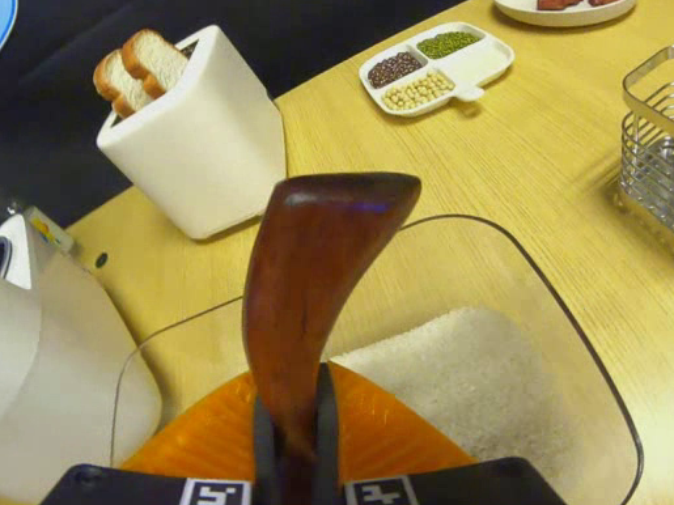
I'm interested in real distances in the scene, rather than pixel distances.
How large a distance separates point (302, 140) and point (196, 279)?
0.211 metres

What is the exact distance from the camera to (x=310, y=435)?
0.360 feet

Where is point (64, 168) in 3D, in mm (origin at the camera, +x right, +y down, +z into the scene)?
(-482, -153, 618)

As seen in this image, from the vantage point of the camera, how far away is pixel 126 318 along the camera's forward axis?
1.330 feet

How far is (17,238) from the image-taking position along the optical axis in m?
0.283

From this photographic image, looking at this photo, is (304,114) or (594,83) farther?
(304,114)

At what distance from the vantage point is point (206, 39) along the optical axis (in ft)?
1.183

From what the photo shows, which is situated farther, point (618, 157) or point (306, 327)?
point (618, 157)

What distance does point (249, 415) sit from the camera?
0.111 metres

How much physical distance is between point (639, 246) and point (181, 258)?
1.360 feet

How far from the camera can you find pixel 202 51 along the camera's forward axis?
1.114 feet

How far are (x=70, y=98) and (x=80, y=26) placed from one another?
0.456 ft

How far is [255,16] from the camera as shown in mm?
526

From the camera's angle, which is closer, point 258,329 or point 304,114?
point 258,329

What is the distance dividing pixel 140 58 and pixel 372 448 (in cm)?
36.4

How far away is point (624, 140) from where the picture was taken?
8.01 inches

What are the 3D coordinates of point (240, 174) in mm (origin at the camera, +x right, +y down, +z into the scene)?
(-84, -76, 352)

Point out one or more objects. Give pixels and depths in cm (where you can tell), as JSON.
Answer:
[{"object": "dark wooden spoon", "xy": [310, 266], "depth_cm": 8.8}, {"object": "clear container", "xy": [566, 357]}]
